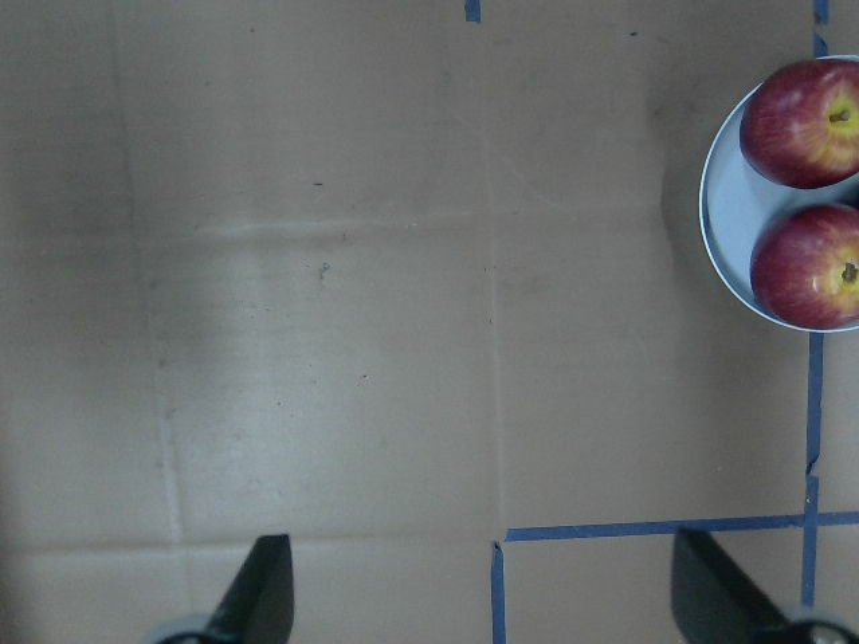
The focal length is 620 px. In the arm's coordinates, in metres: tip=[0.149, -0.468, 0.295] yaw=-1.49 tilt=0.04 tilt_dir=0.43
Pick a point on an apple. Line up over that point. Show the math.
Apple: at (800, 117)
Where the gripper would land: (458, 375)
Error right in the image ≈ 0.202 m
Error up in the image ≈ 0.161 m
Image right, in the arm's axes = (cos(yaw), sin(yaw)) = (cos(-1.49), sin(-1.49)) = (0.081, -0.997)
Image up, in the arm's axes = (-sin(yaw), cos(yaw)) = (0.997, 0.081)
Move = error right * image right + error up * image up = 0.202 * (0.081, -0.997) + 0.161 * (0.997, 0.081) = (0.177, -0.188) m
Target = tip + move = (0.149, -0.468) + (0.177, -0.188) = (0.326, -0.656) m
Distance to move = sqrt(0.177^2 + (-0.188)^2) = 0.258 m
Lined up before moving (within 0.02 m)? 0.258 >= 0.02, so no
